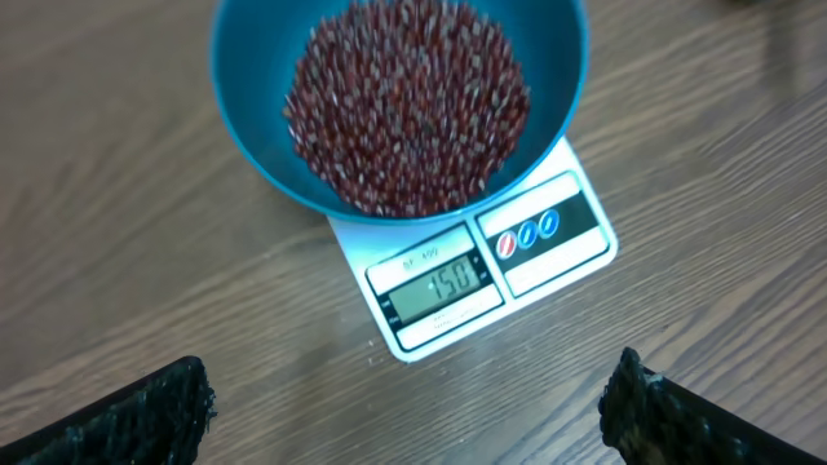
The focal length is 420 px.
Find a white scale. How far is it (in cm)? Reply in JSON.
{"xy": [449, 273], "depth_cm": 25.2}
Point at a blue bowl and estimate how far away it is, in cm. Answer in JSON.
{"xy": [262, 26], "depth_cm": 21.4}
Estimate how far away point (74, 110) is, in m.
0.29
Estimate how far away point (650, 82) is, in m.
0.29
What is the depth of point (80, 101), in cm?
29.6
